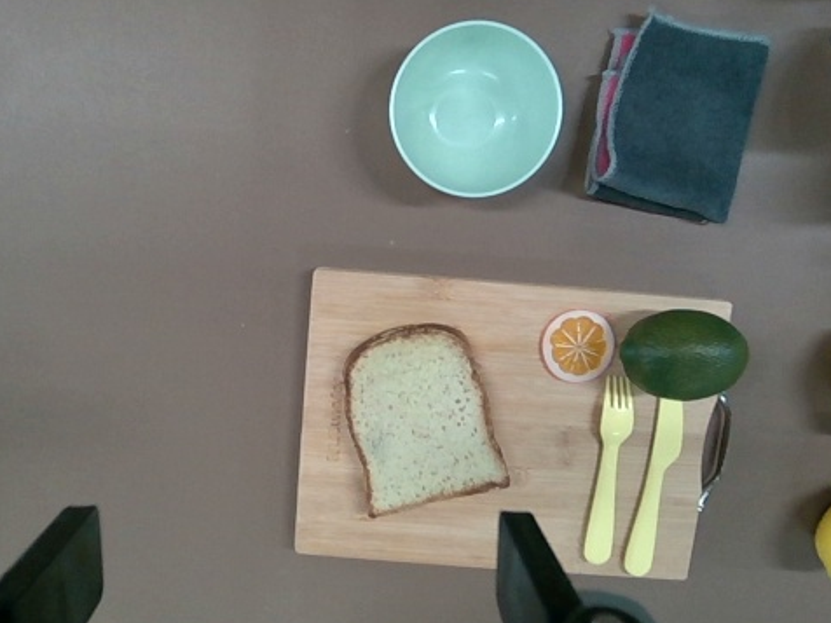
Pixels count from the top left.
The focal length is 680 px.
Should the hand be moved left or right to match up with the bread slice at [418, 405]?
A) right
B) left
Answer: A
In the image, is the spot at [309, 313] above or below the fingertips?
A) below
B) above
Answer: B
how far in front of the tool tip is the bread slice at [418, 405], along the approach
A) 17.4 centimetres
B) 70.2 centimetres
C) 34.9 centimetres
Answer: C
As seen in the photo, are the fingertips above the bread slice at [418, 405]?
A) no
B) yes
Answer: A
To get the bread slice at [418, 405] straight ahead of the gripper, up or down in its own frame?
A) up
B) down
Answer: B
